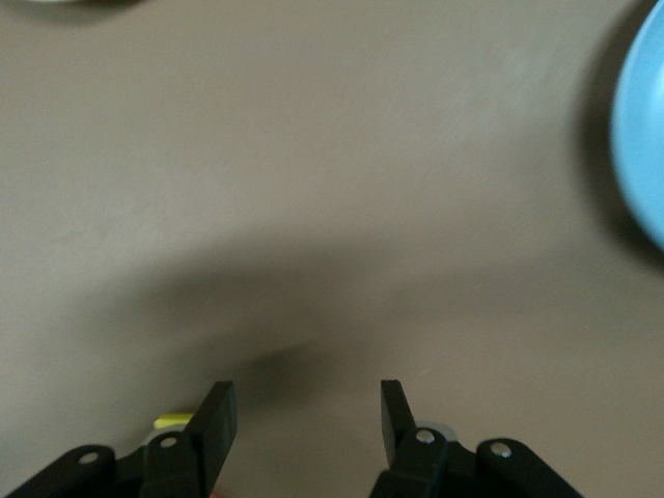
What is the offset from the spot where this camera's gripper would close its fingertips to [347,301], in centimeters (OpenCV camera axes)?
(1.9, -2.5, 11.0)

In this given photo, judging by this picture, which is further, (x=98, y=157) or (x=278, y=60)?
(x=98, y=157)

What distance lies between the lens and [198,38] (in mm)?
254

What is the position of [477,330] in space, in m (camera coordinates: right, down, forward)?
(0.096, 0.053, 0.268)

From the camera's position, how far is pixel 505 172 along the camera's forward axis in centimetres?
24.9

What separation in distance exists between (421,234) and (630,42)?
0.526 ft

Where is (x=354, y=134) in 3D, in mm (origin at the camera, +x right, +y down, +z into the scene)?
(13, -74, 255)

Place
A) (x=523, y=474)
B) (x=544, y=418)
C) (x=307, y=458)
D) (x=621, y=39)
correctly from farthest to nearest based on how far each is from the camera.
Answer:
1. (x=307, y=458)
2. (x=544, y=418)
3. (x=621, y=39)
4. (x=523, y=474)

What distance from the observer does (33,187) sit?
28.2 cm

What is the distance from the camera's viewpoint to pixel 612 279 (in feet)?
0.83

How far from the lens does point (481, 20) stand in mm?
236

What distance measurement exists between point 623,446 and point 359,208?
242 millimetres

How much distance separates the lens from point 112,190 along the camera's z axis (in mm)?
277

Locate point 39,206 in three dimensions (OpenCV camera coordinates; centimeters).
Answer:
(-21.1, -3.1, 28.5)

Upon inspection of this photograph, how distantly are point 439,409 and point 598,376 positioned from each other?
10.7cm

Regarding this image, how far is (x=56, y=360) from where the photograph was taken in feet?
1.00

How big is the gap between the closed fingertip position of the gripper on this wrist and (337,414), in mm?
139

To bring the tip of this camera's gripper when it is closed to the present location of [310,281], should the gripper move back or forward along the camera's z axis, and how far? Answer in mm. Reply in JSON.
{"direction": "forward", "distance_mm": 110}

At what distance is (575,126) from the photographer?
0.24m

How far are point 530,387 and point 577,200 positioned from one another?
0.418ft

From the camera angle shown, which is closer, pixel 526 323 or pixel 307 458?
pixel 526 323

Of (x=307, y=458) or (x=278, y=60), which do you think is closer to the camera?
(x=278, y=60)

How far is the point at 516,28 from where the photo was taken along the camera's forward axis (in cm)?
23.4

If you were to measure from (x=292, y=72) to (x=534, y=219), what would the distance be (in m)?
0.18

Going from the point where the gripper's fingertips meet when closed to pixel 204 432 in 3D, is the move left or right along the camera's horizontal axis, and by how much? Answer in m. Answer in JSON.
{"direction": "left", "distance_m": 0.028}

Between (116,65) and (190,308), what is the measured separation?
0.558ft

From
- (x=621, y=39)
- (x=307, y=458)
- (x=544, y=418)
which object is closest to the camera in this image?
(x=621, y=39)
